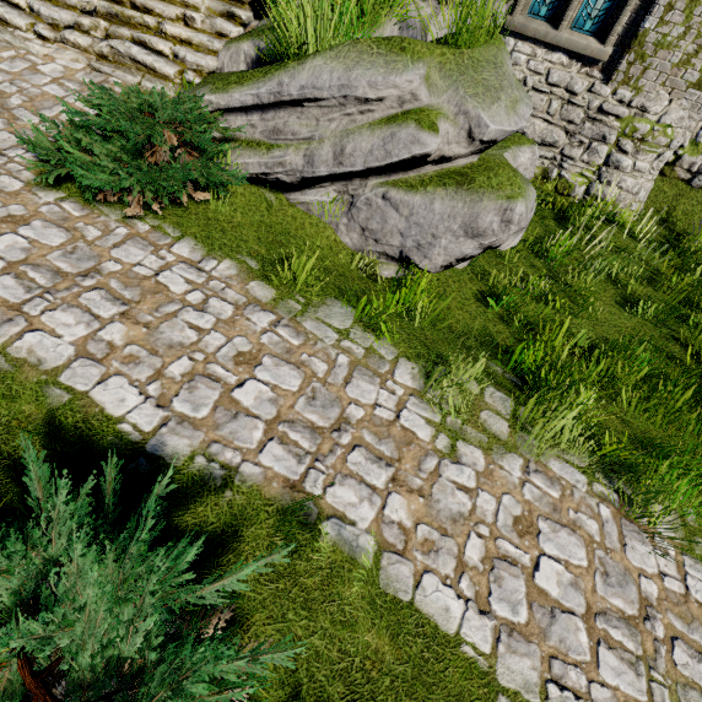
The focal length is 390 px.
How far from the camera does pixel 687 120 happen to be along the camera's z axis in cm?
936

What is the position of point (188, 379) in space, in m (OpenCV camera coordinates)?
(-1.37, 0.24, 3.27)

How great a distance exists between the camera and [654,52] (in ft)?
26.2

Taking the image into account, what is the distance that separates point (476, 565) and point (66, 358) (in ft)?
11.6

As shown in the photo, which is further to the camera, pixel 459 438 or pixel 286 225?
pixel 286 225

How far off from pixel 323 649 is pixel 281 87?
527 cm

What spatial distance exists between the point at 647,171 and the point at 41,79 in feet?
39.0

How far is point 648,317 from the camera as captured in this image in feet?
22.3

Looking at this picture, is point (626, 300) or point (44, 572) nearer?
point (44, 572)

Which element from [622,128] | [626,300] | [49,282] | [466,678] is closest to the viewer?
[466,678]

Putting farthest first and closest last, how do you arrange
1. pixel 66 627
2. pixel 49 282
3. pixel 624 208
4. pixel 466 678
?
1. pixel 624 208
2. pixel 49 282
3. pixel 466 678
4. pixel 66 627

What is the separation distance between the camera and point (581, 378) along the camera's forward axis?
4878mm

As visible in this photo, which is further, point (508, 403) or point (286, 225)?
point (286, 225)

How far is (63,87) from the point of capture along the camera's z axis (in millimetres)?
5368

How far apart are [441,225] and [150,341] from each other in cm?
364

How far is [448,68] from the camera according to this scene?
451 cm

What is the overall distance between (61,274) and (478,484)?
4219mm

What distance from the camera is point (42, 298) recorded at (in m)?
3.33

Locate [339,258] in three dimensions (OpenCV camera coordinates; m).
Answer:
(-0.17, -1.32, 5.52)

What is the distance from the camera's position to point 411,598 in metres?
2.75

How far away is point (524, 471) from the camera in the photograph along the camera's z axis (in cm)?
374

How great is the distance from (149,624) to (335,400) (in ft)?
7.10

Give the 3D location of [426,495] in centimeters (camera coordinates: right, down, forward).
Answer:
(61, 117, 327)
